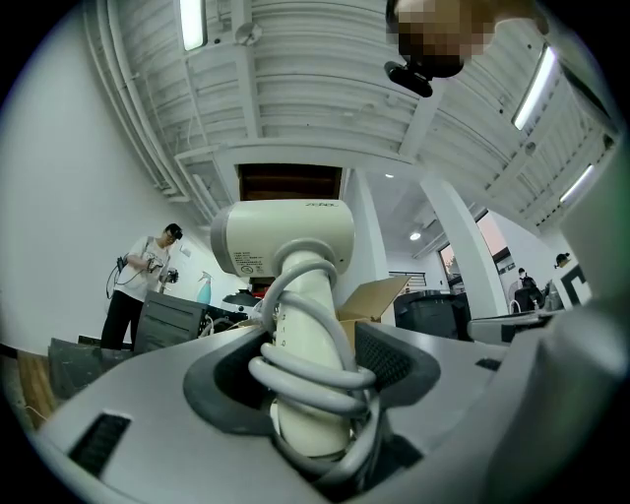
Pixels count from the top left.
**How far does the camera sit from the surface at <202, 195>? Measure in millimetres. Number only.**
1763

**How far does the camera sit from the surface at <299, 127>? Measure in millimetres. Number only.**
1323

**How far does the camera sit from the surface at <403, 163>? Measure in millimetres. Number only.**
1338

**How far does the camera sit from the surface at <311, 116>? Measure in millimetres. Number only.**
1216

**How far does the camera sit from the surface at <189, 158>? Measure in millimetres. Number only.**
1343

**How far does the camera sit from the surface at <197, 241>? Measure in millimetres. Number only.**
2499

